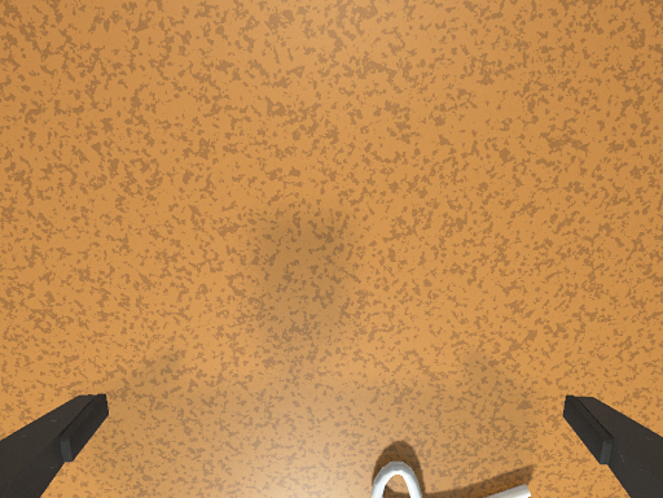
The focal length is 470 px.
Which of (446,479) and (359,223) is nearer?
(359,223)

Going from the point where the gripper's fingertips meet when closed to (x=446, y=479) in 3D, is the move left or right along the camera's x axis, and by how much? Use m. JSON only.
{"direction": "right", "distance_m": 0.053}

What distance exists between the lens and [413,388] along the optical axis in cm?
20.6

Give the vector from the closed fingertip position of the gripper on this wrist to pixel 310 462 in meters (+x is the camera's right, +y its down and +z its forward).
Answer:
(-0.011, 0.062, 0.107)

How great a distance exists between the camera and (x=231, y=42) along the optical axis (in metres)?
0.162

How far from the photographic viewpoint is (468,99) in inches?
6.68

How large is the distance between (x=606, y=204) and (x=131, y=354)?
203 millimetres

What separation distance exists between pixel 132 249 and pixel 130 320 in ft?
0.103

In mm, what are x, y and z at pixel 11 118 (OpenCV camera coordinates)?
(-116, -47, 169)

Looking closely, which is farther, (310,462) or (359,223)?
(310,462)

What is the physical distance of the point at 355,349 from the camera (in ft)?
0.654

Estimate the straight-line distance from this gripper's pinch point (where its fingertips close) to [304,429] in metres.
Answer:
0.112

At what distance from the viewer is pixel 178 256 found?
18.5cm

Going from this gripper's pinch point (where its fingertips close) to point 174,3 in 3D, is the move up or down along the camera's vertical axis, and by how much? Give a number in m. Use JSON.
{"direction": "up", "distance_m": 0.120}

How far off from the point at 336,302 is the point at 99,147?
10.8cm

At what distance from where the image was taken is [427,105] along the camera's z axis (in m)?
0.170

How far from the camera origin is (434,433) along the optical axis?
8.39 inches

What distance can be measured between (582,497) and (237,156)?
0.742ft

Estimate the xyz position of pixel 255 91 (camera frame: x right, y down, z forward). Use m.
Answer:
(-0.027, -0.056, 0.167)

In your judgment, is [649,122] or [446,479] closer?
[649,122]

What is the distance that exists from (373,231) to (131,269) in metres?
0.098

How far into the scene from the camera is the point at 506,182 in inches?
7.05

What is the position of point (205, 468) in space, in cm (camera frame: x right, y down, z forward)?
(-5.9, 10.2, 21.6)

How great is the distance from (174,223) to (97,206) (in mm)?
29

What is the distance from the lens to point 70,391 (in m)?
0.203
